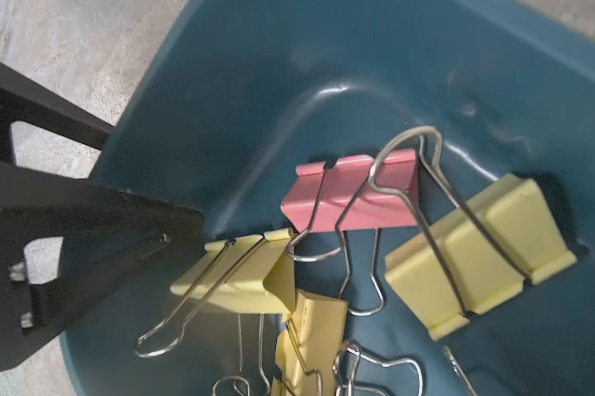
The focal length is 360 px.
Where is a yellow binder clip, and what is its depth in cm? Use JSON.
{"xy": [466, 262], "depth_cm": 11.5}
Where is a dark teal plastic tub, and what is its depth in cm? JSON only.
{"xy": [336, 39], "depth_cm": 13.1}
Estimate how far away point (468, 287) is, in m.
0.118
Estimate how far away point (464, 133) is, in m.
0.131
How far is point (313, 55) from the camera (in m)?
0.141
